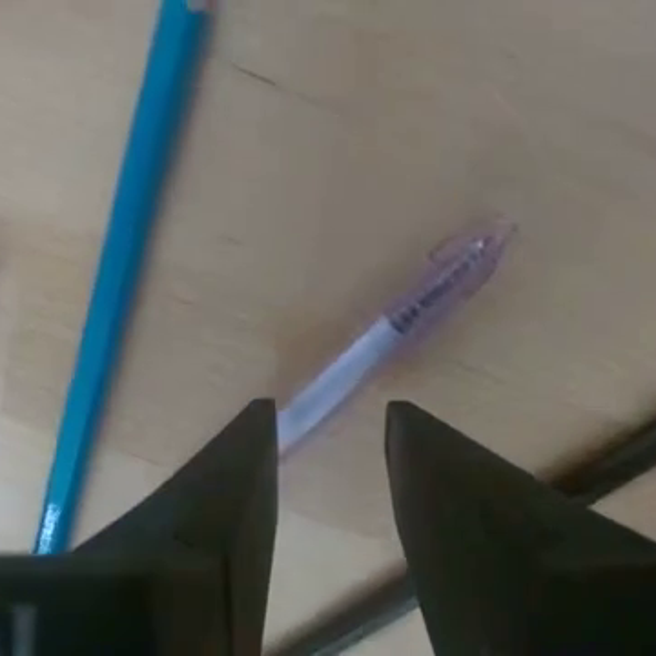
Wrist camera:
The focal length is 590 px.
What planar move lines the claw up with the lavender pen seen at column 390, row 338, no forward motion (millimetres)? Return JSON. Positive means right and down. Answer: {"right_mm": 8, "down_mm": -17}
